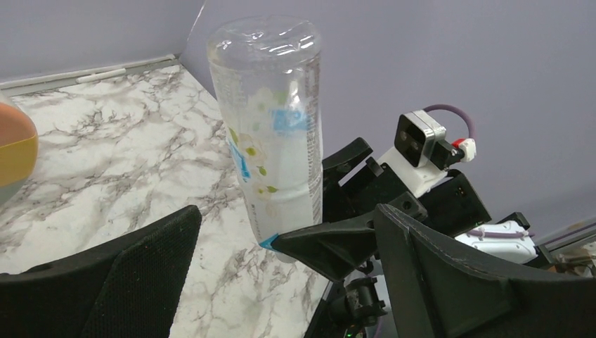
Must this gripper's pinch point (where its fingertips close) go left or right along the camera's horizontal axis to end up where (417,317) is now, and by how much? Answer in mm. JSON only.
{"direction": "right", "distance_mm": 45}

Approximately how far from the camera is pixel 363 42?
0.715 m

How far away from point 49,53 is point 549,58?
3.194ft

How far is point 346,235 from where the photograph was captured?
0.248 m

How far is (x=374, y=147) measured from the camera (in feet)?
2.658

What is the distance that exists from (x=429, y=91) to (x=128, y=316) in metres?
0.744

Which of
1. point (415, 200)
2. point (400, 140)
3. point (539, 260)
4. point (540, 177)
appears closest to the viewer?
point (415, 200)

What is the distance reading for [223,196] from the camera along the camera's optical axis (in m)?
0.702

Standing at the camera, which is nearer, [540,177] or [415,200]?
[415,200]

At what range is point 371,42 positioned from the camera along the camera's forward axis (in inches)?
27.86

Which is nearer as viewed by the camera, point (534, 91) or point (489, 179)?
point (534, 91)

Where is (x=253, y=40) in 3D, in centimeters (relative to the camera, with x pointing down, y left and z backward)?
(-7.2, 2.6, -16.5)

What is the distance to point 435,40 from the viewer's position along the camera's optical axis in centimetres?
65.7

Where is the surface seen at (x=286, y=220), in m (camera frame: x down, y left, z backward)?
(0.035, 0.011, -0.229)

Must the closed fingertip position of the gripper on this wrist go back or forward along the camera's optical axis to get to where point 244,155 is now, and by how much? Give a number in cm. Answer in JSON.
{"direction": "forward", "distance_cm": 4.9}

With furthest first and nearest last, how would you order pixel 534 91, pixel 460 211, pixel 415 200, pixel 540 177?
pixel 540 177
pixel 534 91
pixel 460 211
pixel 415 200

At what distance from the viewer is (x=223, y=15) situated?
82.2cm

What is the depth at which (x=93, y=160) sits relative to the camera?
56.1cm

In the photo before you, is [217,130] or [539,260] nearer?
[539,260]

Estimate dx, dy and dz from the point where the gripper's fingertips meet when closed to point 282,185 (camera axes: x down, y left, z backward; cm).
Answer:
(-1.0, 0.6, -6.1)

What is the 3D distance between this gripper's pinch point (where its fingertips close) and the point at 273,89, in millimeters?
68

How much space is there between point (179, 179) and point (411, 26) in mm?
606

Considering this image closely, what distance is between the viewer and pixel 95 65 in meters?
0.690

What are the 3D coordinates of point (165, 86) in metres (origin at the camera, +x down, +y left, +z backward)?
(-0.224, 0.353, -0.790)

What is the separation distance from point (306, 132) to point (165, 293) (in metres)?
0.120

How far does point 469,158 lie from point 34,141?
1.565ft

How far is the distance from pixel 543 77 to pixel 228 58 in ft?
2.316
